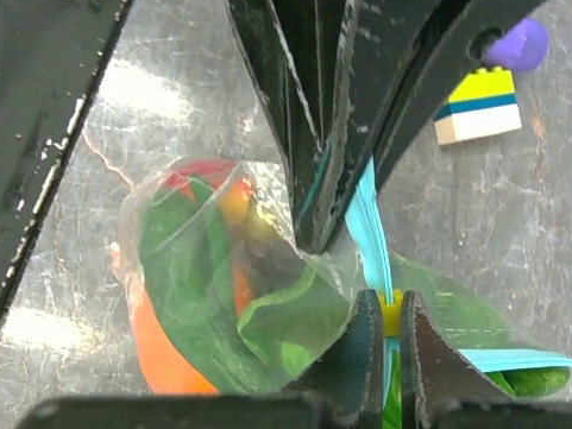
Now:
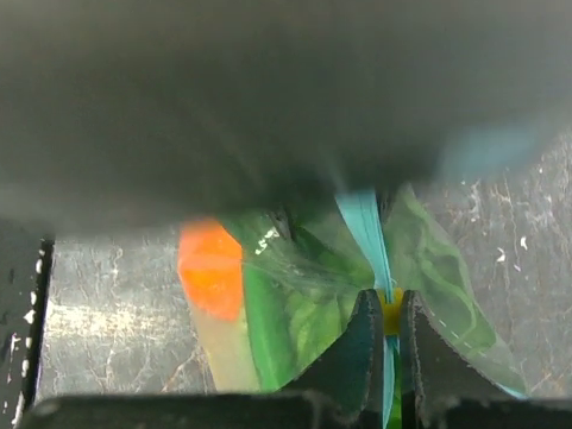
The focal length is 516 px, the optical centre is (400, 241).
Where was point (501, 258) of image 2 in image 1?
hidden
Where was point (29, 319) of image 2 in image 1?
out of view
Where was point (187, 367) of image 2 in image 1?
out of view
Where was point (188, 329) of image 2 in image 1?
hidden
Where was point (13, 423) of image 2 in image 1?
out of view
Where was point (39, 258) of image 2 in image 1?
out of view
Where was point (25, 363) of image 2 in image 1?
out of view
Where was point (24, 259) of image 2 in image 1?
out of view
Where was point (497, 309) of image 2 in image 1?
out of view
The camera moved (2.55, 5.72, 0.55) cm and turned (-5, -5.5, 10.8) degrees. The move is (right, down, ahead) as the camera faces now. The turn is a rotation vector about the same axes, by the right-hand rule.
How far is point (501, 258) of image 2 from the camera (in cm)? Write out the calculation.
Same point in image 1: hidden, so can't triangulate
Estimated depth: about 44.0 cm
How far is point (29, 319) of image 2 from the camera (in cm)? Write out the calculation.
Same point in image 1: out of view, so can't triangulate
Estimated depth: about 33.2 cm
